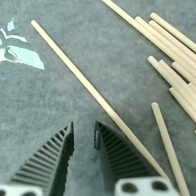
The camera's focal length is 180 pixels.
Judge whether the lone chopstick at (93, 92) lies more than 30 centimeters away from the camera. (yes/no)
No
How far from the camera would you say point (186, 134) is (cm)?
About 15.8 centimeters
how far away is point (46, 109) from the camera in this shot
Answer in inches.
About 6.5 inches
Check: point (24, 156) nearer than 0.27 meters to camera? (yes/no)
Yes
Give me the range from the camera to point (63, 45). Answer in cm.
About 18.5 centimeters
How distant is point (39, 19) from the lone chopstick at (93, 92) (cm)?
About 10.2 centimeters
